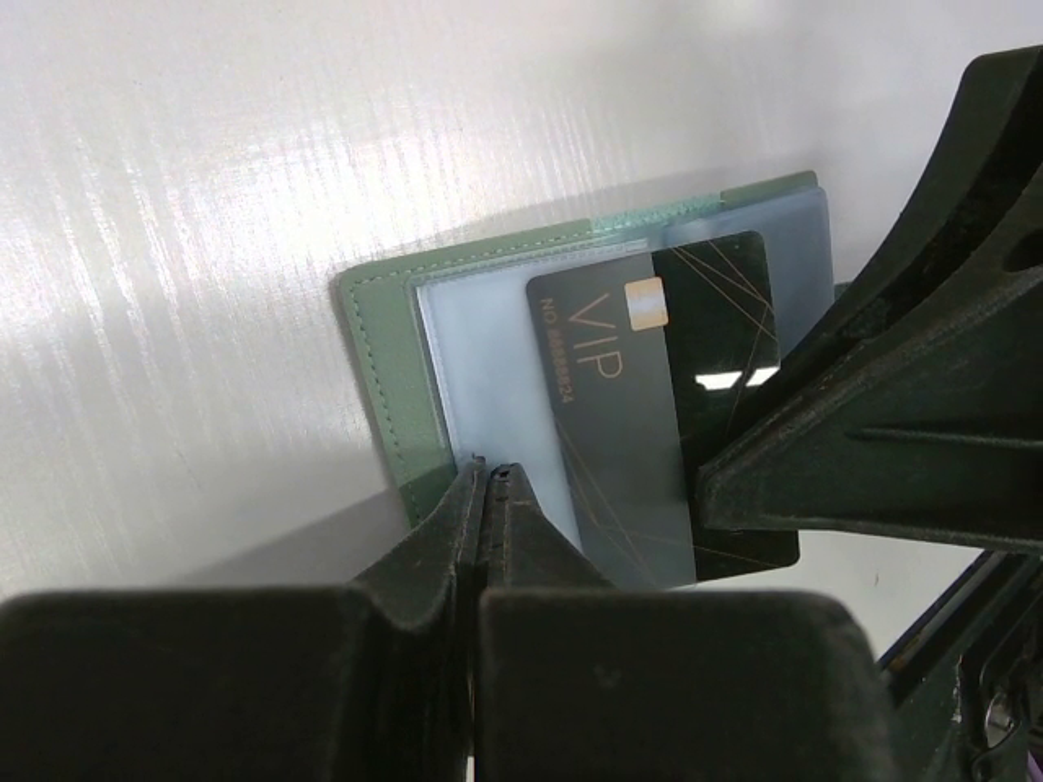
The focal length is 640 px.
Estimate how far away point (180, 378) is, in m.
0.119
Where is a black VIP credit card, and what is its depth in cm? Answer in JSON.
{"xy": [657, 341], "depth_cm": 14.6}
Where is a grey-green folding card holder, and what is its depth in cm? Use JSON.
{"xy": [385, 297], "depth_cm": 13.8}
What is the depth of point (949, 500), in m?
0.134
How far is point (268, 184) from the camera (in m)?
0.126
